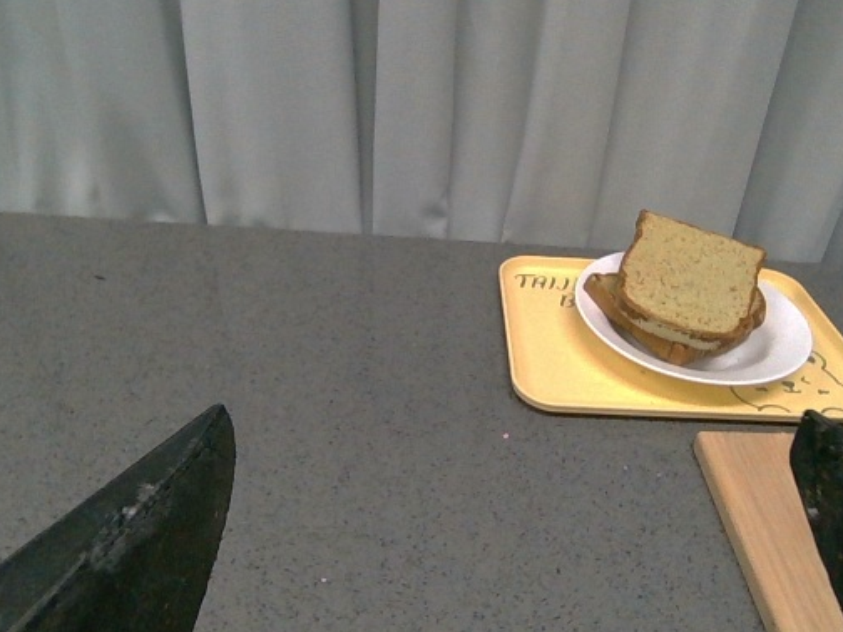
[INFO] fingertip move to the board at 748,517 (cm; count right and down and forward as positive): +18.5, +25.8, +22.2
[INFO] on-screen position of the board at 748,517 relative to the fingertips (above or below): below
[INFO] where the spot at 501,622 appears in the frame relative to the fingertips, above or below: below
